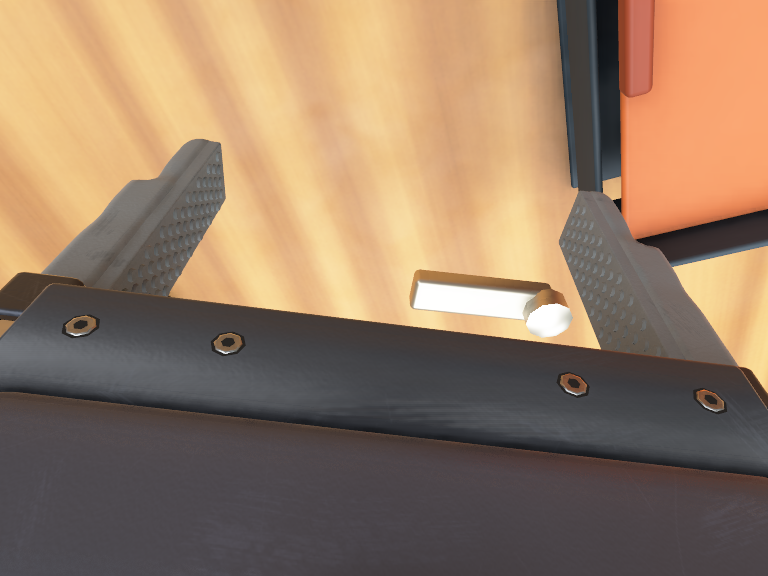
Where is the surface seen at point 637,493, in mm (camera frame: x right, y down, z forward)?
(30, 25, 60)

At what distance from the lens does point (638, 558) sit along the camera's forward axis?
5.4 cm

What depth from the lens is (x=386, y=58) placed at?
208 millimetres

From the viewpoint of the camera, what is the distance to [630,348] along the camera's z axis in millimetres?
116

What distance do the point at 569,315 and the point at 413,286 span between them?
54mm

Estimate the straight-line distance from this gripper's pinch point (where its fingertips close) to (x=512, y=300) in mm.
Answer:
56

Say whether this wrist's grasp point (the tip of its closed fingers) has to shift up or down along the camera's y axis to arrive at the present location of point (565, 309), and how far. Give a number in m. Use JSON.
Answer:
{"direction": "down", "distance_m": 0.037}

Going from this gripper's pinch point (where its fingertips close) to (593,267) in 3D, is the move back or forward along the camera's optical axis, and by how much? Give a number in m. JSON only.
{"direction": "back", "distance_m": 0.023}

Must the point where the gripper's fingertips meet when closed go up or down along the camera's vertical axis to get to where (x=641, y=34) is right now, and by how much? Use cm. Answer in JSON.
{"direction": "up", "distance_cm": 4.1}

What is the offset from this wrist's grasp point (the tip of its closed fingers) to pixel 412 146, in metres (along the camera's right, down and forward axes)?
(0.009, -0.035, 0.070)

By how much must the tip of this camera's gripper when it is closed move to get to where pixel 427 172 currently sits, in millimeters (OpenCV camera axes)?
(16, -25, 78)

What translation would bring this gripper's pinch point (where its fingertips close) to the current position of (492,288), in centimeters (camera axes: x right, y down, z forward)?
(3.3, 3.0, 1.3)

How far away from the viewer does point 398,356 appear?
0.074m

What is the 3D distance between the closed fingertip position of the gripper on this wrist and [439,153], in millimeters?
82

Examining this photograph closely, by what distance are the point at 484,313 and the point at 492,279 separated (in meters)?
0.013

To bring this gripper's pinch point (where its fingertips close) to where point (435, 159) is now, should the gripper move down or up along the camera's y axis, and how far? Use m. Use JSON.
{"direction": "up", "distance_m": 0.030}

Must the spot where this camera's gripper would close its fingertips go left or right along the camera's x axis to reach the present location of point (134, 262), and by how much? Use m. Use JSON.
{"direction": "left", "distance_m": 0.057}

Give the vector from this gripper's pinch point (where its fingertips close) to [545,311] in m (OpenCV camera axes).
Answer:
(0.050, 0.038, 0.010)

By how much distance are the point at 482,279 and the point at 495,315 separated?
0.048 ft

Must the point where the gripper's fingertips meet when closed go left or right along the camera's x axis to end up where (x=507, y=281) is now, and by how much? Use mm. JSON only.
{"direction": "right", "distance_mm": 39}
